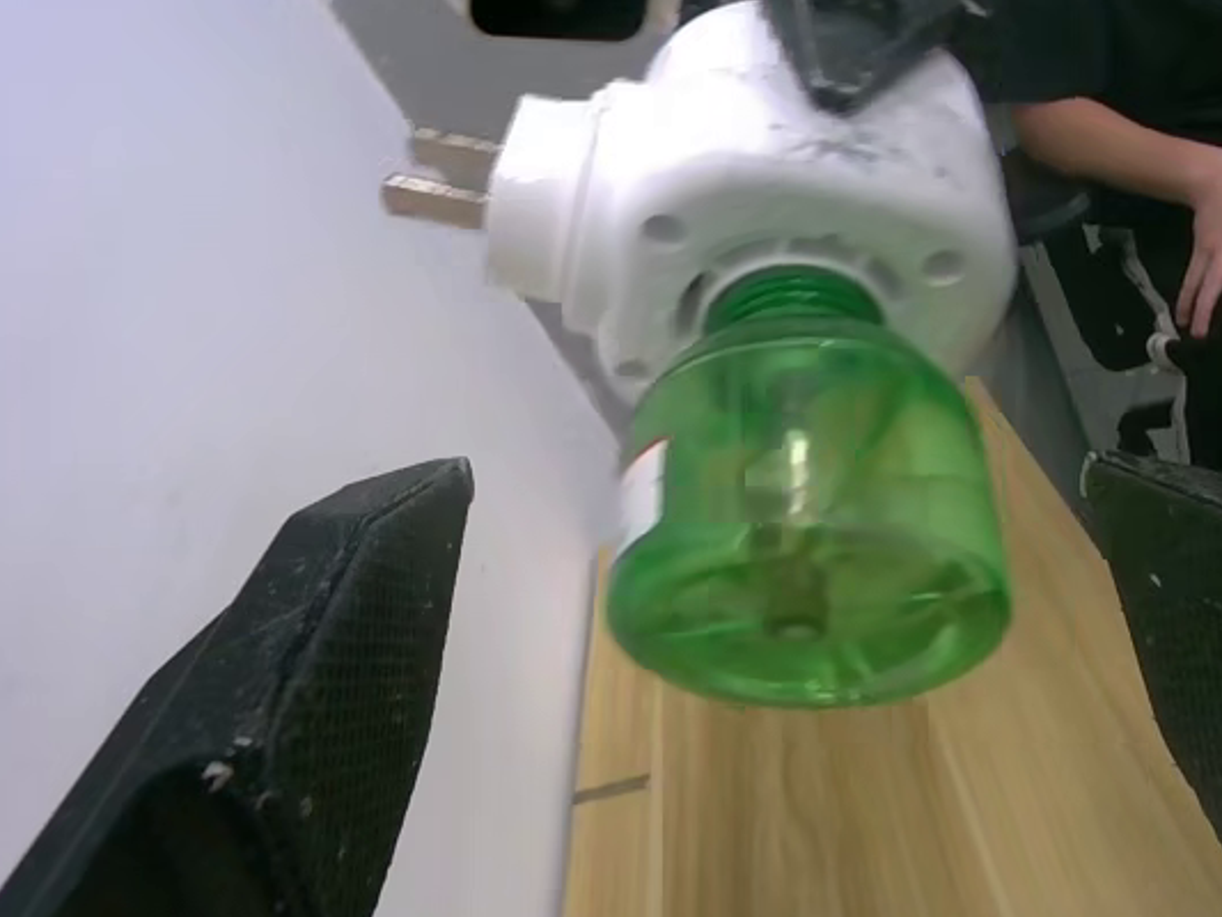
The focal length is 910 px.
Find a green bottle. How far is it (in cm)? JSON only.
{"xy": [812, 555], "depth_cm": 8.8}
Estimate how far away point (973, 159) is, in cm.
11.1
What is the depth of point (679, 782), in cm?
43.4
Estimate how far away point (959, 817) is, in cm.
34.2
